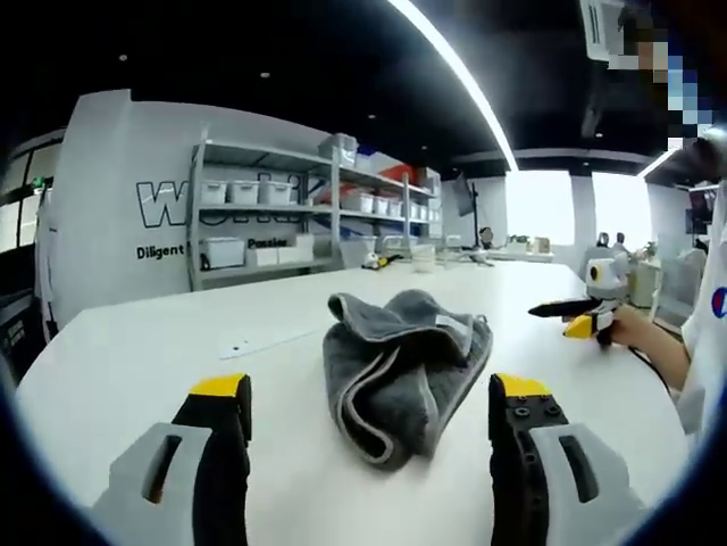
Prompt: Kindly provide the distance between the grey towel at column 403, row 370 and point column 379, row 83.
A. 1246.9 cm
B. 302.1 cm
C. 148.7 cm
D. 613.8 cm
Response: B

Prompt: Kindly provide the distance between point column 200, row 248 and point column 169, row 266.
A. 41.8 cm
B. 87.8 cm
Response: A

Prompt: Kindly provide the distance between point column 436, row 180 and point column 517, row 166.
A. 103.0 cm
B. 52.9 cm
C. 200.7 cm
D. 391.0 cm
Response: C

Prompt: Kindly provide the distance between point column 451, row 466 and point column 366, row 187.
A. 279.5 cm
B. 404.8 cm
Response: B

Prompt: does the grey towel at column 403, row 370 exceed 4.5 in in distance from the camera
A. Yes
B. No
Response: A

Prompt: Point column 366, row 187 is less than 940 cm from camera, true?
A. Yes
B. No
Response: A

